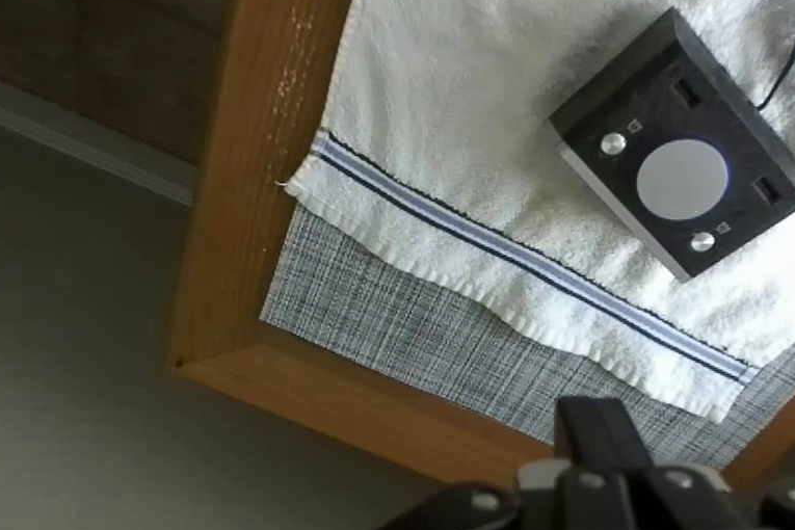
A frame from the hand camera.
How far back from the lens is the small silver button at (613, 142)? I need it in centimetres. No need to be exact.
34 cm

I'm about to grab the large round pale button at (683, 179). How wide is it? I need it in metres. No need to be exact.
0.04 m

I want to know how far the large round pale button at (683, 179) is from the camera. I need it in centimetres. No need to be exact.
34 cm

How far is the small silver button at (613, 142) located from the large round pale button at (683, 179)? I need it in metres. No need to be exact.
0.04 m

